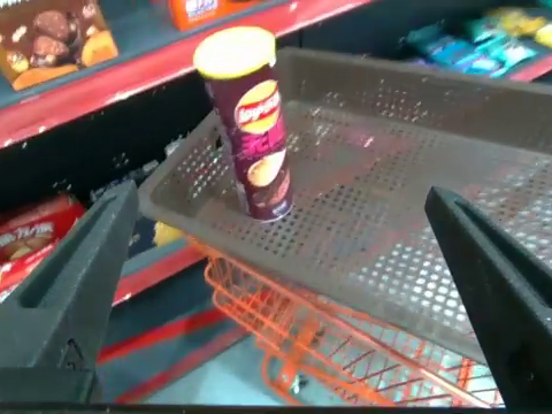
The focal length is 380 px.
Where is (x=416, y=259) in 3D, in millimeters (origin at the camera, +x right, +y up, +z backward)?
(153, -57, -415)

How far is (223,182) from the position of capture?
50.1 centimetres

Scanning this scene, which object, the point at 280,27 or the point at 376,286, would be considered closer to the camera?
the point at 376,286

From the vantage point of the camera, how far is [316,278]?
0.329m

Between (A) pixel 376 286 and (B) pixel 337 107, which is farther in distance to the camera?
(B) pixel 337 107

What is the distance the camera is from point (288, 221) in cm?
45.8

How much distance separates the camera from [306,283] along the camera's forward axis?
0.327 metres

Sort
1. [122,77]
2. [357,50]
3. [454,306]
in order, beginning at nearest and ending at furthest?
[454,306]
[122,77]
[357,50]

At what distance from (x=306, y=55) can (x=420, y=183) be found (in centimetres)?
25.2

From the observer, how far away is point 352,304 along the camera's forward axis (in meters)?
0.309

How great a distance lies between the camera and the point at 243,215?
46.8cm

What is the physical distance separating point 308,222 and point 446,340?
0.210m

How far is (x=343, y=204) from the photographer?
0.470 metres

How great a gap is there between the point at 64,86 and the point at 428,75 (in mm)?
471

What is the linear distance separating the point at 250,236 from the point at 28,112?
32.0cm

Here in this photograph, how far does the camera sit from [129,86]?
493 millimetres

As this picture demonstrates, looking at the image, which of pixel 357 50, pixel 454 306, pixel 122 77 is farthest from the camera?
pixel 357 50

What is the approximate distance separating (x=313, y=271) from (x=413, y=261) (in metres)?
0.140

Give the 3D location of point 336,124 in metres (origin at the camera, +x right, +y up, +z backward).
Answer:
(0.089, 0.122, -0.562)

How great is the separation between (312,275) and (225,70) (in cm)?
18.7

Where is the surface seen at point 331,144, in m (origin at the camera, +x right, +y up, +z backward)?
(0.079, 0.089, -0.538)

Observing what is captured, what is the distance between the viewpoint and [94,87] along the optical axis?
1.565 ft
